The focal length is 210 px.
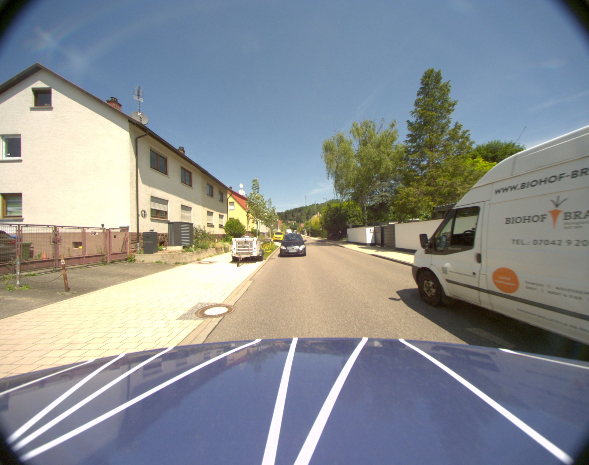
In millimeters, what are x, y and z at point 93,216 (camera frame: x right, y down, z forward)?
(-10164, -943, 10412)

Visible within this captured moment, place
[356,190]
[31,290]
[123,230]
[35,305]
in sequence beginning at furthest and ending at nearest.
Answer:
1. [356,190]
2. [123,230]
3. [31,290]
4. [35,305]

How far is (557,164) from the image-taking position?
2210mm

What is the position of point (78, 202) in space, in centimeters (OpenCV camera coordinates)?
(-1095, -162, 1042)

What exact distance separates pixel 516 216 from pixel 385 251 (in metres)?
12.6

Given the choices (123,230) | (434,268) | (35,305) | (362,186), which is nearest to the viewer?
(434,268)

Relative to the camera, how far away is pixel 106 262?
30.3ft

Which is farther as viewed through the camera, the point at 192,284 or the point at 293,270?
the point at 293,270

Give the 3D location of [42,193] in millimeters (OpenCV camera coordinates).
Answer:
(-12762, -2078, 10418)

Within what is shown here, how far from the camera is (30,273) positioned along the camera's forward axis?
659 centimetres

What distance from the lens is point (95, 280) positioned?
7.22 m

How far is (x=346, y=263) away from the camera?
1054 centimetres

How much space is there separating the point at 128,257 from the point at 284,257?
8.38 meters

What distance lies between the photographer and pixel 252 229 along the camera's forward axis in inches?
1471

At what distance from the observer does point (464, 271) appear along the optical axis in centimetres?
326

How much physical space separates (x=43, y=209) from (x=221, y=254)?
9209 millimetres

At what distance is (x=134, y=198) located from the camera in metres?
10.9

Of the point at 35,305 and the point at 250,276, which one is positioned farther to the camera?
the point at 250,276

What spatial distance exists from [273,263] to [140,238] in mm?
7299

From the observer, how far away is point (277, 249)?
20852 mm

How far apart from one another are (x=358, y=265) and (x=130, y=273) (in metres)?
9.93

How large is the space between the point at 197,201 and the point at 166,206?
4261 millimetres
